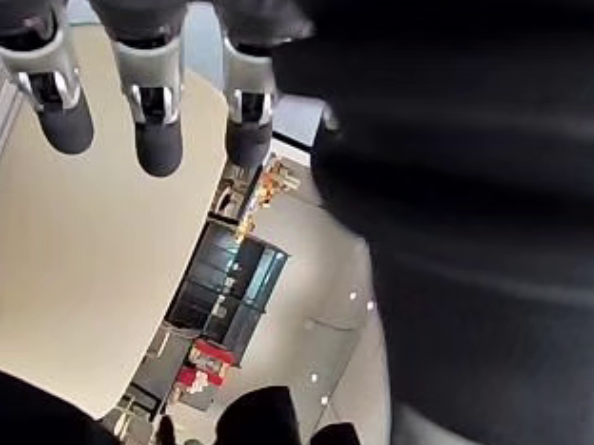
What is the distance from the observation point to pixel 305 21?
0.062 metres

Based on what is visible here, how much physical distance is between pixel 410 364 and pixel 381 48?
0.033 metres

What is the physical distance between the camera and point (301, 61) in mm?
59

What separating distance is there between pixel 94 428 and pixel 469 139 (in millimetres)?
150

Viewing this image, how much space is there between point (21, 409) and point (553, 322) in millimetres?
161

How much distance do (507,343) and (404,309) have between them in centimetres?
1.0

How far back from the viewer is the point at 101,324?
1.851ft

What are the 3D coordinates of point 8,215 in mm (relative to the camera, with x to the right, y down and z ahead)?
(-267, -6, 503)

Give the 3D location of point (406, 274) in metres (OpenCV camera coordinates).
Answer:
(0.011, 0.005, 0.058)

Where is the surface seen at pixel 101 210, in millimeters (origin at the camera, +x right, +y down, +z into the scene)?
(-188, -11, 534)

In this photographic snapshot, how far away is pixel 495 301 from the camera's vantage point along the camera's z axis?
0.184 ft

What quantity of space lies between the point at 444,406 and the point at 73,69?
5.13 inches

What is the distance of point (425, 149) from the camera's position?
0.179ft

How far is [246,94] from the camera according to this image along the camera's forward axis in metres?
0.159

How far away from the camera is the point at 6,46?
0.128 metres

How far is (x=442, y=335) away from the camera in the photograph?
6.0 cm

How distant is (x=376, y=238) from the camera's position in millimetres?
59
